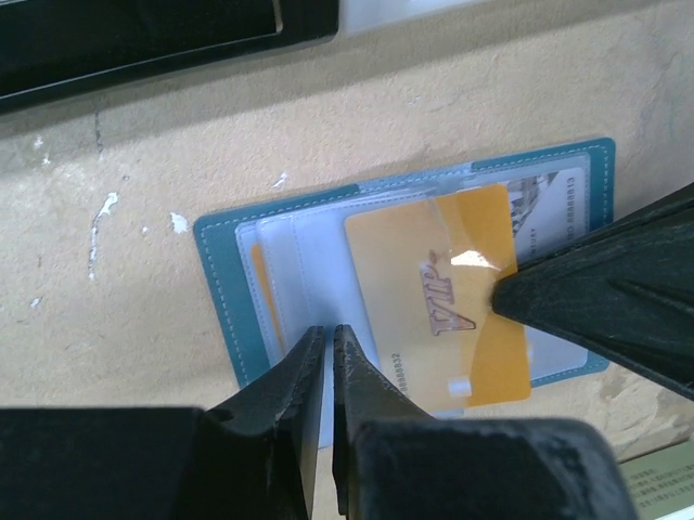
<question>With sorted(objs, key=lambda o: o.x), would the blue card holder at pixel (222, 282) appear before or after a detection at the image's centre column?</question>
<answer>Before</answer>
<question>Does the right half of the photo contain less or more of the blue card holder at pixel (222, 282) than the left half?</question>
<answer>Less</answer>
